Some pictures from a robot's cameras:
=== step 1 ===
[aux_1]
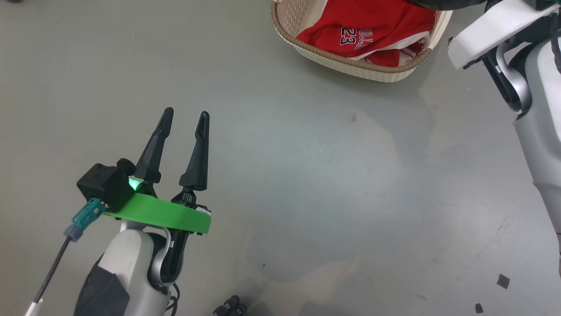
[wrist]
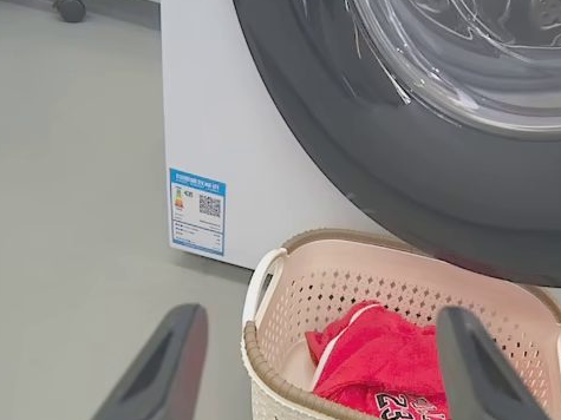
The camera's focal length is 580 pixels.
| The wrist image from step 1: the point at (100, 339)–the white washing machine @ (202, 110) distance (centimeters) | 24 |
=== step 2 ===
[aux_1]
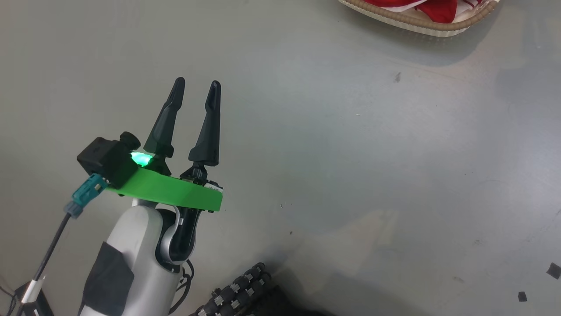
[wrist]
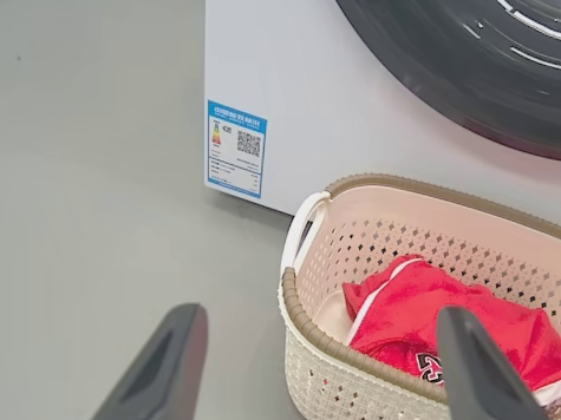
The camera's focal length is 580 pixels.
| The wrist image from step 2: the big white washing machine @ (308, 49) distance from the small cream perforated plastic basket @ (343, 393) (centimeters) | 28 |
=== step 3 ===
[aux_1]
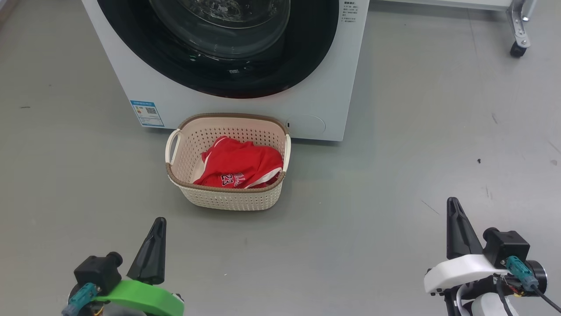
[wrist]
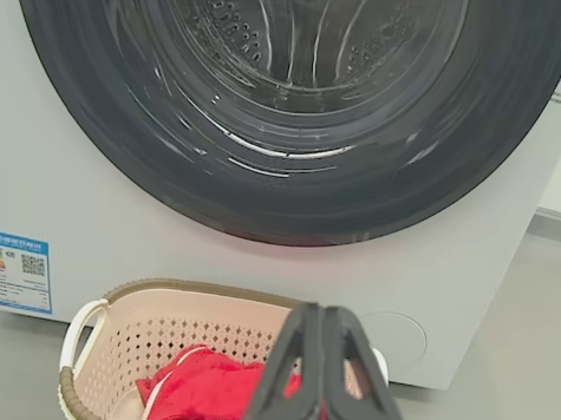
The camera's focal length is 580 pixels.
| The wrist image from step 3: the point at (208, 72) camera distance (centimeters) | 53 |
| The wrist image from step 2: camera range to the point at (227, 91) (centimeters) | 55 |
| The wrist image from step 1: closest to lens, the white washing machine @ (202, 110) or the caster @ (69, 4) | white washing machine |
